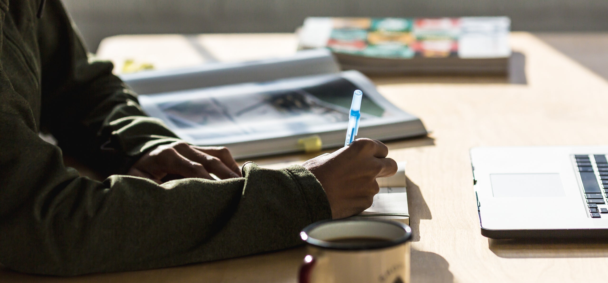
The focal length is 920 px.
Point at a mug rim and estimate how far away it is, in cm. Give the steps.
Position in the image: (355, 246)
Endpoints: (301, 236), (410, 236)
Apparent size = 410 − 301 = 109 px
Physical size ≈ 7.6 cm
Depth = focal length × physical size ÷ apparent size = 920 × 7.6 ÷ 109 = 64.1 cm
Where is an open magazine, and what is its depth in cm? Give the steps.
Position in the image: (273, 106)
Endpoints: (140, 101), (419, 121)
Apparent size = √((419 − 140)² + (121 − 101)²) = 280 px
Physical size ≈ 34.3 cm
Depth = focal length × physical size ÷ apparent size = 920 × 34.3 ÷ 280 = 112.7 cm
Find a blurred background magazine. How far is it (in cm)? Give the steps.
Position in the image: (413, 44)
Endpoints: (300, 38), (509, 47)
Apparent size = √((509 − 300)² + (47 − 38)²) = 209 px
Physical size ≈ 32.0 cm
Depth = focal length × physical size ÷ apparent size = 920 × 32.0 ÷ 209 = 140.9 cm
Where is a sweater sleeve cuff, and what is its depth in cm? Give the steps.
Position in the image: (311, 192)
Endpoints: (295, 165), (326, 219)
Apparent size = √((326 − 295)² + (219 − 165)²) = 62 px
Physical size ≈ 5.4 cm
Depth = focal length × physical size ÷ apparent size = 920 × 5.4 ÷ 62 = 80.1 cm
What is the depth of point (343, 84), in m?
1.194
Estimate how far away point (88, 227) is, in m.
0.769
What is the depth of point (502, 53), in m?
1.348
